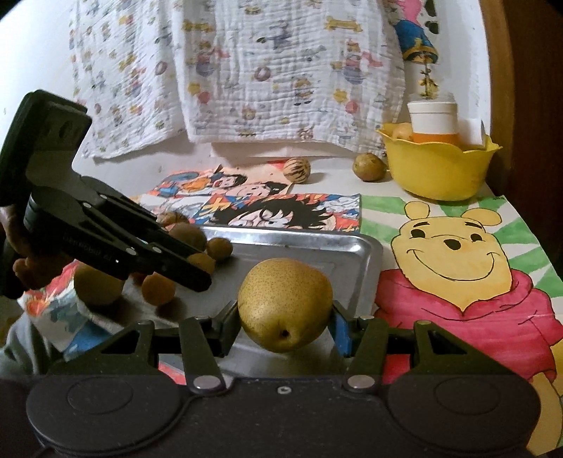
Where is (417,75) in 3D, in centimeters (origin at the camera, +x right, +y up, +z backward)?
(25.6, 32.1, -38.5)

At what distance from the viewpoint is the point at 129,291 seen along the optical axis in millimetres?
263

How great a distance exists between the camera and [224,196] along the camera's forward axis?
0.475 metres

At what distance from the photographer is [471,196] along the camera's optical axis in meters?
0.324

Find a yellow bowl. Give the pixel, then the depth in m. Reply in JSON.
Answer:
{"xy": [436, 173], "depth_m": 0.314}

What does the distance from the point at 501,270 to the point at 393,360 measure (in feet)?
0.567

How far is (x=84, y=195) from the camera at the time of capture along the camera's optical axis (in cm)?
15.4

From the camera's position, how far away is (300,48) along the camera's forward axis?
40.7 cm

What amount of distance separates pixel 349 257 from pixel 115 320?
250mm

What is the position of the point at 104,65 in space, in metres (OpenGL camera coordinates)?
(-0.532, 0.523, -0.505)

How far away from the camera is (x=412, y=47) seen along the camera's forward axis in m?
0.355

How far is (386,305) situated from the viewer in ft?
0.683

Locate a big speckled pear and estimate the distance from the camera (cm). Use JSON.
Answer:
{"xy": [284, 304], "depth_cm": 11.8}

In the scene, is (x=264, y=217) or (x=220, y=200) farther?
(x=220, y=200)

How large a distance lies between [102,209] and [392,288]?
0.843ft

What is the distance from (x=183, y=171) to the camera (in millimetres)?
651

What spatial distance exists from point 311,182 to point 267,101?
0.193 meters

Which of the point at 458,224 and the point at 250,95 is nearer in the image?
the point at 458,224

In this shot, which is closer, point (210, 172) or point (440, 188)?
point (440, 188)
